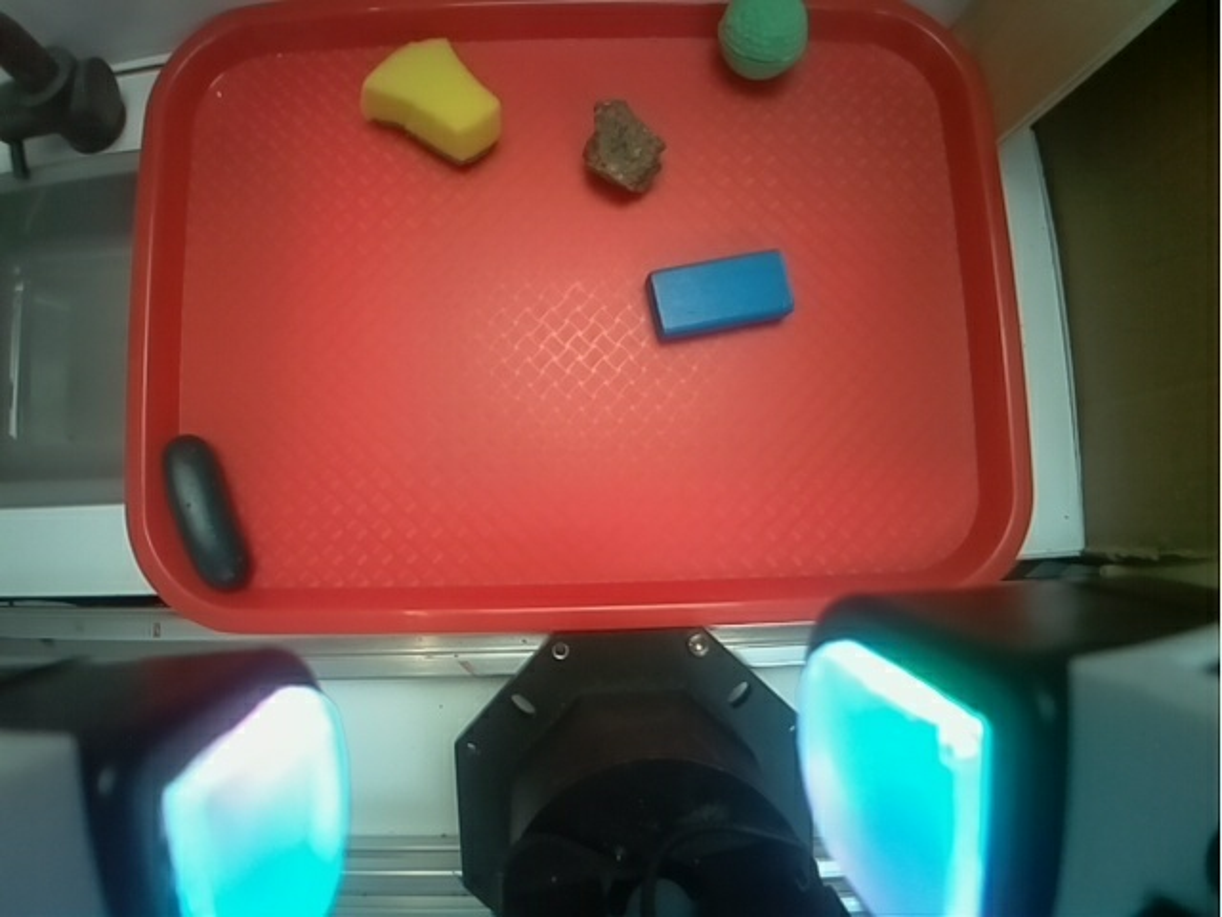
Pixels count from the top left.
The actual distance between the yellow sponge wedge at (434, 102) and the red plastic tray at (573, 476) is close to 0.18 m.
Measured across, the brown rock comes to 0.03 m.
The distance between the lens and the green ball is 0.27 m.
Seen from the camera, the small bright blue rectangular block lies at a depth of 0.28 m.
The direct distance between the small bright blue rectangular block at (720, 293) and the dark teal capsule at (205, 511) works out to 0.25 m.
